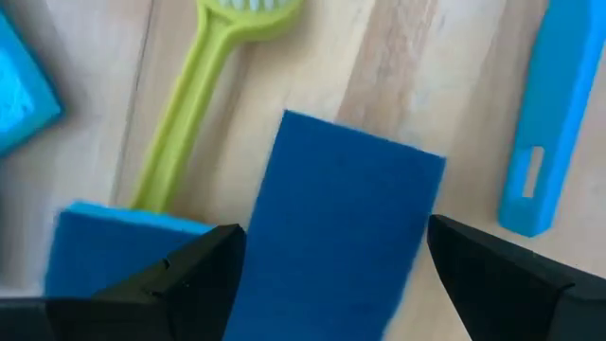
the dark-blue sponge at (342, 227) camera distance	4 in
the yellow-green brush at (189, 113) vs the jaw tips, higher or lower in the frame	higher
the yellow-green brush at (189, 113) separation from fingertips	3 in
